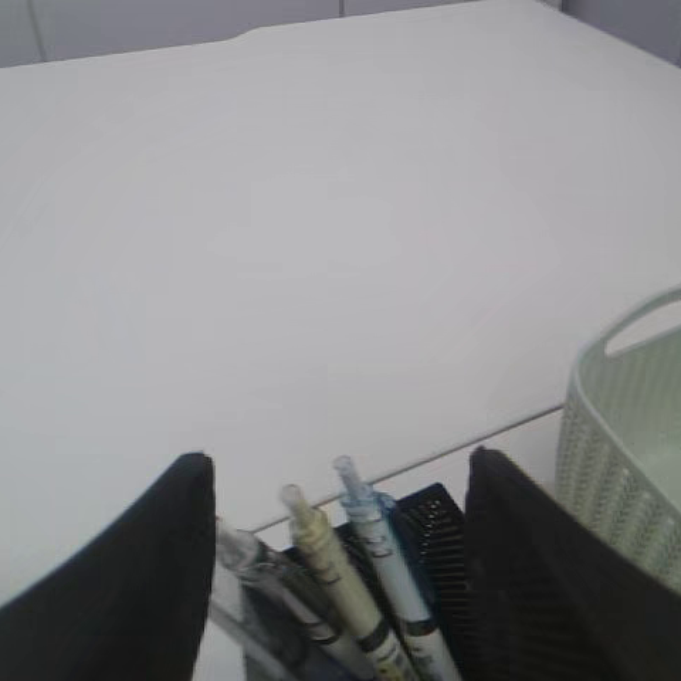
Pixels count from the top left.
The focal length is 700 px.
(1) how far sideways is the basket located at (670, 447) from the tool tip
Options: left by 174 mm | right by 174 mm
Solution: right by 174 mm
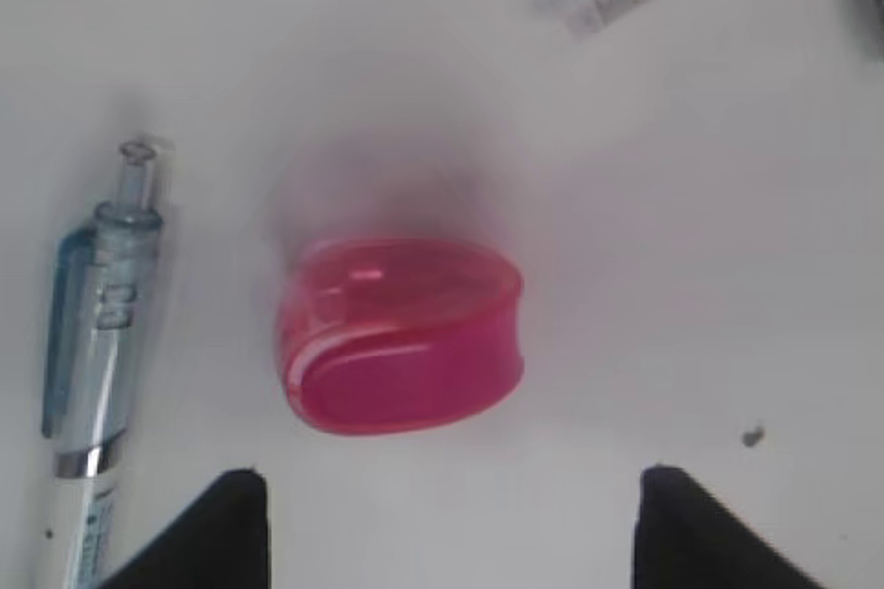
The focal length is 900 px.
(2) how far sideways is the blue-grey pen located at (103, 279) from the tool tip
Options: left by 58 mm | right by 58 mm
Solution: left by 58 mm
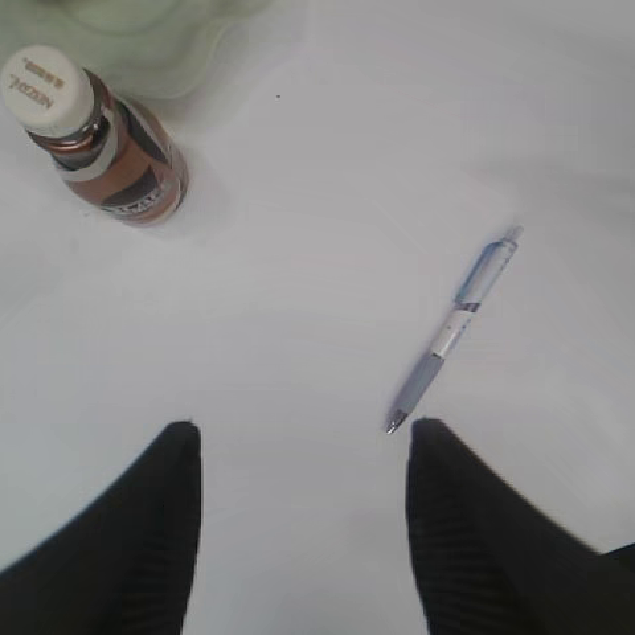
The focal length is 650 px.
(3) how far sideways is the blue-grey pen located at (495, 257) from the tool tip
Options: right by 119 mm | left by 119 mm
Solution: right by 119 mm
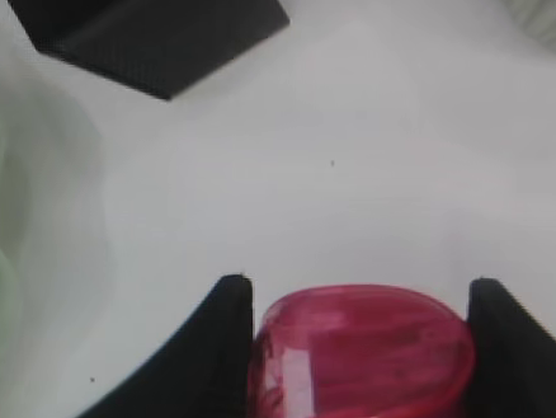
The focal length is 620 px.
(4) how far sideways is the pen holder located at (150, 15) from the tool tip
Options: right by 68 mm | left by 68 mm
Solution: left by 68 mm
